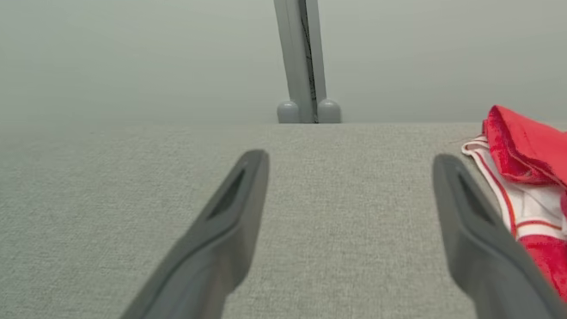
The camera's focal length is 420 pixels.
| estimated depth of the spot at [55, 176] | 16 inches |
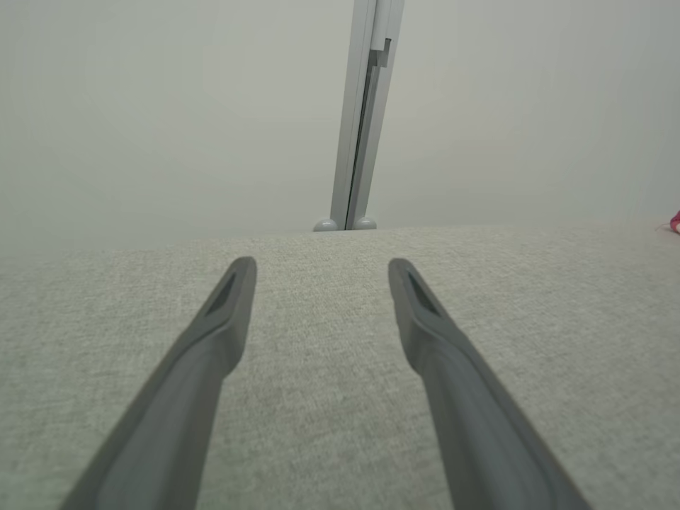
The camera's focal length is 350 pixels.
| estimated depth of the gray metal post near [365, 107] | 20 inches |
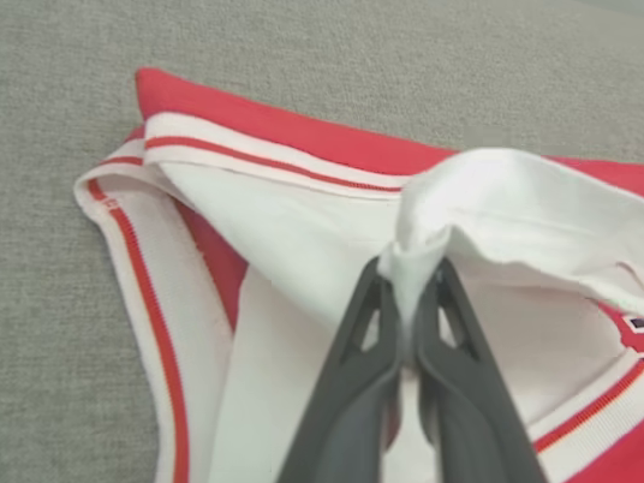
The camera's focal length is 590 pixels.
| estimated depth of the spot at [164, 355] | 7 inches |
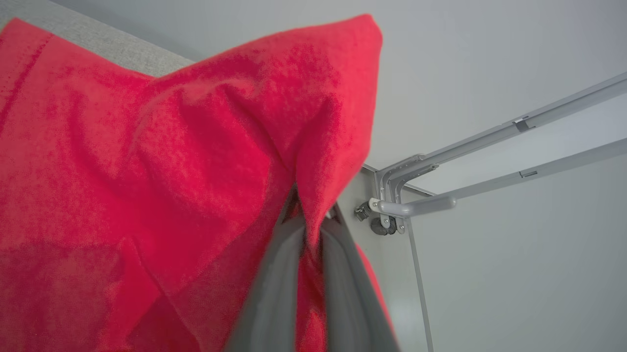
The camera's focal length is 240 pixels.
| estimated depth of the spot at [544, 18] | 14 inches |
